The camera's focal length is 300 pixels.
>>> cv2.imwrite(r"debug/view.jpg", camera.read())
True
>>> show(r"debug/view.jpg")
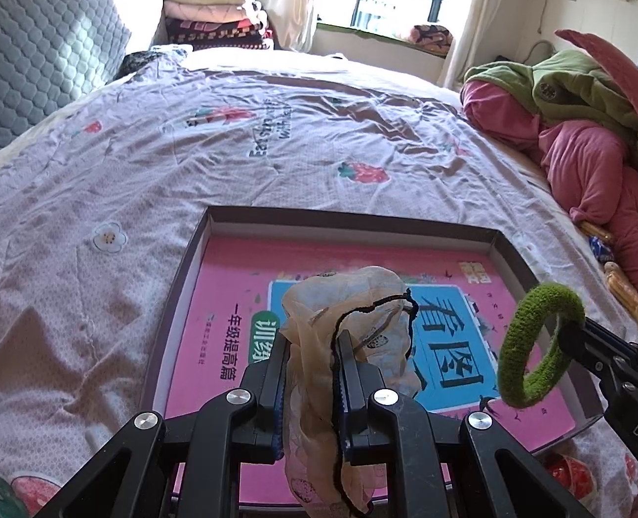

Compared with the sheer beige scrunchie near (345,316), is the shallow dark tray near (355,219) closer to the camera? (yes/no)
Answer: No
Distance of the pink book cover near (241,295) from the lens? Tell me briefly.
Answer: Its depth is about 220 mm.
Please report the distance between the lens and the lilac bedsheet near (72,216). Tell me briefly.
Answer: About 230 mm.
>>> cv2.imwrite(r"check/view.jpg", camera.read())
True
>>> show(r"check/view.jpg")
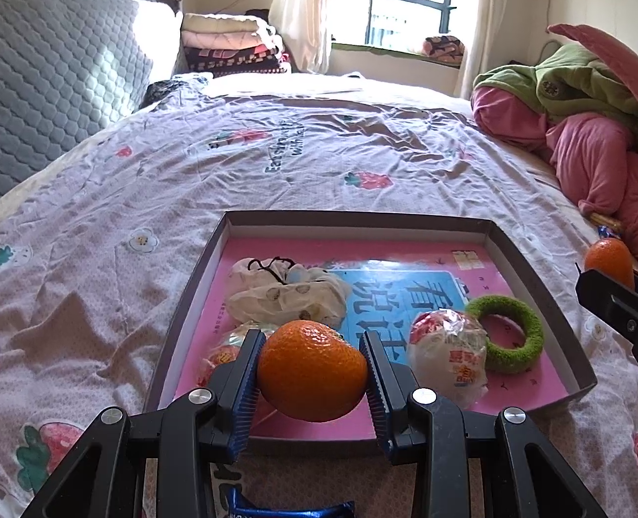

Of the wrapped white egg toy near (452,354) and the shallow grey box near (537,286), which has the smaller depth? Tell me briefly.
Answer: Should be the wrapped white egg toy.
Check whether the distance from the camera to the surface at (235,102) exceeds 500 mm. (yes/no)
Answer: Yes
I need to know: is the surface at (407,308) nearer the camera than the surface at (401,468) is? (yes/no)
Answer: No
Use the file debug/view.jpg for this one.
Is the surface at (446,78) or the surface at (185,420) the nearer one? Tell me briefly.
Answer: The surface at (185,420) is in front.
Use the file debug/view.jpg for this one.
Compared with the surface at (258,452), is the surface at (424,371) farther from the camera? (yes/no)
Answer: Yes
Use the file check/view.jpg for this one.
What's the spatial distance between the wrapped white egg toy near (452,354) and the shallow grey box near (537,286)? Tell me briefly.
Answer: It comes to 154 mm.
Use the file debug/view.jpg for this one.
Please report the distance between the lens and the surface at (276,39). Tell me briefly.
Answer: Maybe 1892 mm.
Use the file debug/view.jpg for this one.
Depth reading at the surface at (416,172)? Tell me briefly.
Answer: Around 437 mm.
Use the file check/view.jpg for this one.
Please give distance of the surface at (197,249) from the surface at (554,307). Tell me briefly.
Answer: About 347 mm apart.
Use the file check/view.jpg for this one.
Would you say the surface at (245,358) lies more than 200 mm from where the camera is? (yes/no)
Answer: No
